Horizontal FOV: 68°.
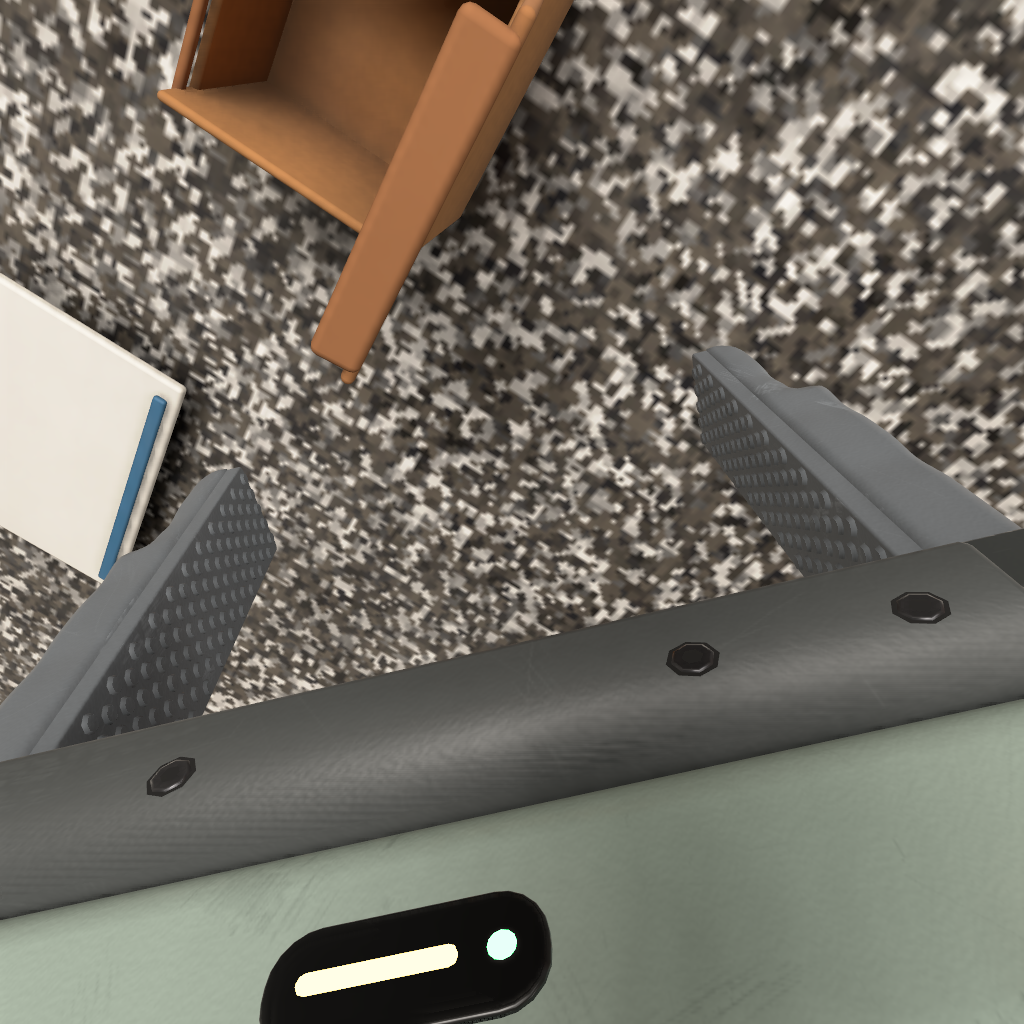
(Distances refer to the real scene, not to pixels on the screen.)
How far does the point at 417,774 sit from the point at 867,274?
0.796 ft

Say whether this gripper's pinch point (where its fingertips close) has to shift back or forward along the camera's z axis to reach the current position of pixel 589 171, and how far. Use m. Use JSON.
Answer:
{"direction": "forward", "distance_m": 0.063}

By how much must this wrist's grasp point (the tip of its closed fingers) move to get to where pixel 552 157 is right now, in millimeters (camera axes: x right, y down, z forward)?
(23, -103, 63)

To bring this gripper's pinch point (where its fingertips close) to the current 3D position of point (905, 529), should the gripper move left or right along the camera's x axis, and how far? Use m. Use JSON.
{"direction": "right", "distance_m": 0.059}

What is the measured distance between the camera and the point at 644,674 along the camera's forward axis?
6.8cm

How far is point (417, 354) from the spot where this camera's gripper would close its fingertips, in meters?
0.126

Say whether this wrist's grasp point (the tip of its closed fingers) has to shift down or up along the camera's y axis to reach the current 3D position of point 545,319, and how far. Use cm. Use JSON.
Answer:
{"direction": "up", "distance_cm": 5.7}

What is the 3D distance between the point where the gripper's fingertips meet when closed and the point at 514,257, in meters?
0.114

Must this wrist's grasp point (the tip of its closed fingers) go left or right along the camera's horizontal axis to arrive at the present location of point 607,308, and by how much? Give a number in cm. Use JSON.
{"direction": "right", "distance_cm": 4.4}

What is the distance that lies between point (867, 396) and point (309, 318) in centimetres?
21.3

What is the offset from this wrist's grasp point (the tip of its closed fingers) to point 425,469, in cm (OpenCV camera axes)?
(-2.8, -0.4, 14.1)

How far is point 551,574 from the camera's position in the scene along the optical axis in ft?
1.123

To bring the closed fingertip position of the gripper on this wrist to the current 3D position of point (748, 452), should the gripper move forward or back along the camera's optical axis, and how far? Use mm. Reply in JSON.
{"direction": "back", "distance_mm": 37}

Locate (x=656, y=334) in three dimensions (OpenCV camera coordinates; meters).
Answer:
(0.052, -0.064, 0.272)

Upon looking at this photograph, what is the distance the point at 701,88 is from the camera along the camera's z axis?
0.229m

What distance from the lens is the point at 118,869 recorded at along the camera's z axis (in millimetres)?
63

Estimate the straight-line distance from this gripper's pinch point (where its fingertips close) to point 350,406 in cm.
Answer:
14.8

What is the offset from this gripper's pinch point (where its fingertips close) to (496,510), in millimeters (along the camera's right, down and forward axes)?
(2, 13, 145)

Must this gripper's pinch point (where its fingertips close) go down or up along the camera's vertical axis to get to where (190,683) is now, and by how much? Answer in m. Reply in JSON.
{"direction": "down", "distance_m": 0.045}

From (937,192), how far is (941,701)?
0.227 meters
